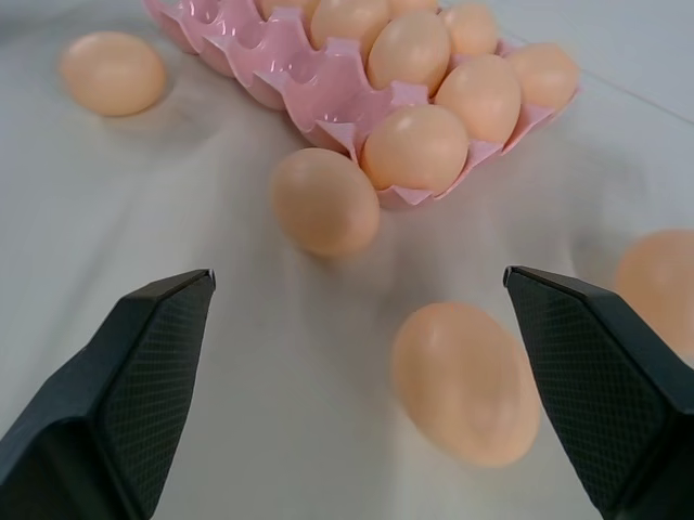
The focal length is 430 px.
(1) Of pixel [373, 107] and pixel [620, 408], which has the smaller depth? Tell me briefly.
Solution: Pixel [620, 408] is closer to the camera.
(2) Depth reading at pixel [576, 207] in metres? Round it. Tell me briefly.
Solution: Roughly 0.20 metres from the viewpoint.
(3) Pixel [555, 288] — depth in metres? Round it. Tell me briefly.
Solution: 0.08 metres, roughly.
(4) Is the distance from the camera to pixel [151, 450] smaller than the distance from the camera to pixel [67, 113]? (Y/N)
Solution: Y
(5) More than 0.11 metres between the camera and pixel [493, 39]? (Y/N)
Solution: Y
